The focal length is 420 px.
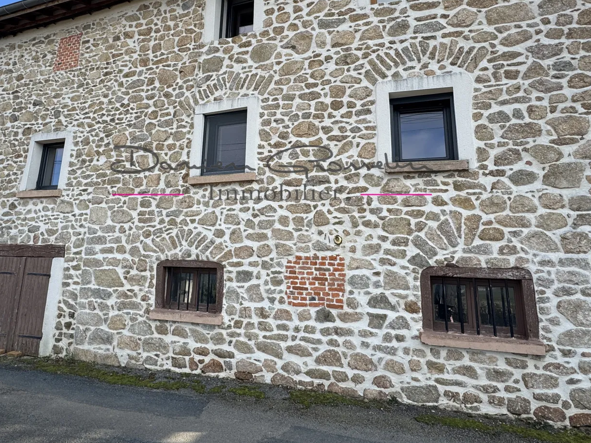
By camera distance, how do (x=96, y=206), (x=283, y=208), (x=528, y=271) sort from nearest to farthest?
1. (x=528, y=271)
2. (x=283, y=208)
3. (x=96, y=206)

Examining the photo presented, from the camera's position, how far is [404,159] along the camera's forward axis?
5.45 metres

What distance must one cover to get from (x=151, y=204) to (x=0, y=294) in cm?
345

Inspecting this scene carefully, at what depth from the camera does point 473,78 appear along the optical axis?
5190mm

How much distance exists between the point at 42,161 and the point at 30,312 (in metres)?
2.78

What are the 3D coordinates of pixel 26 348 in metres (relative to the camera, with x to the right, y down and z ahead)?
(-4.47, 2.07, 6.90)

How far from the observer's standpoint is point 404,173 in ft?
17.3

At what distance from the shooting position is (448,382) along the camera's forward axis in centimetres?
498

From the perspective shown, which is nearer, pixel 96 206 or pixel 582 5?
pixel 582 5

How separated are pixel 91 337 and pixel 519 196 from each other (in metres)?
6.29

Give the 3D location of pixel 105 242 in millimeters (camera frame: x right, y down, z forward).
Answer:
(-3076, 307, 6596)

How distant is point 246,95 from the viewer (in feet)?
20.1

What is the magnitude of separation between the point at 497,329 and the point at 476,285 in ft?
1.62

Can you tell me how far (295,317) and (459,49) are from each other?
406 cm

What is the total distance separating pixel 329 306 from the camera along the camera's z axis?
5.42m

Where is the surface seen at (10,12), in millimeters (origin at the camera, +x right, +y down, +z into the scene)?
(-5842, -4268, 7666)

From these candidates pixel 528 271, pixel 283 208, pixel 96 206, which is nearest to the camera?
pixel 528 271

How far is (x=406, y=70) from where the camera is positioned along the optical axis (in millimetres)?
5451

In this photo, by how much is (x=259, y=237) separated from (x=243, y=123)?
5.98ft

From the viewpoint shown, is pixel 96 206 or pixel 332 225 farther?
pixel 96 206

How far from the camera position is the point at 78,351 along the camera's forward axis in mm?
6571

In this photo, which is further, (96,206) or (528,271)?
(96,206)

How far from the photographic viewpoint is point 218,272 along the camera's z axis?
234 inches
